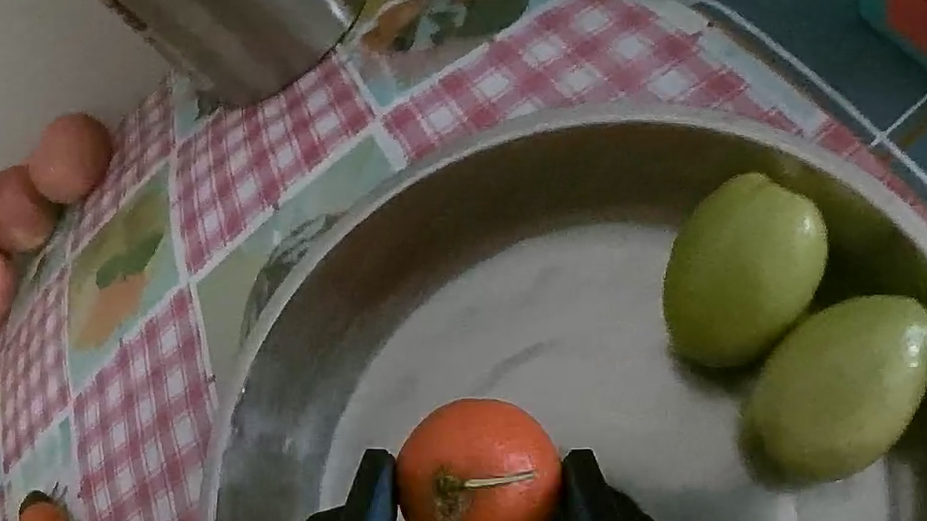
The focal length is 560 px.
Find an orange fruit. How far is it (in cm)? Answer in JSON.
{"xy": [477, 470], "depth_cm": 10.7}
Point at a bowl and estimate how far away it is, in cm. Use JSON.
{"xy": [508, 266], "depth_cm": 17.8}
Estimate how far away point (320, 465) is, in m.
0.179
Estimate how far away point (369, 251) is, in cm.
17.5
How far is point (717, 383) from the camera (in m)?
0.144
